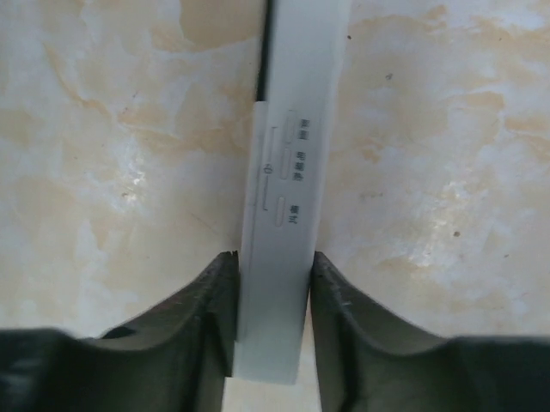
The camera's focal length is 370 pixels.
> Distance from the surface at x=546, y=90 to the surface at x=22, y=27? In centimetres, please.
About 19.8 centimetres.
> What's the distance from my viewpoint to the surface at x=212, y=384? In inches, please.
About 3.6 inches.
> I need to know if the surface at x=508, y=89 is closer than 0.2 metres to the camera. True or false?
True.
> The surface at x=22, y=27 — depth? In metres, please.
About 0.146 metres.
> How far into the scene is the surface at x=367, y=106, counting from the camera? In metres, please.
About 0.138 metres.
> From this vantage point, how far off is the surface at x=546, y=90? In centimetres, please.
About 13.0 centimetres.
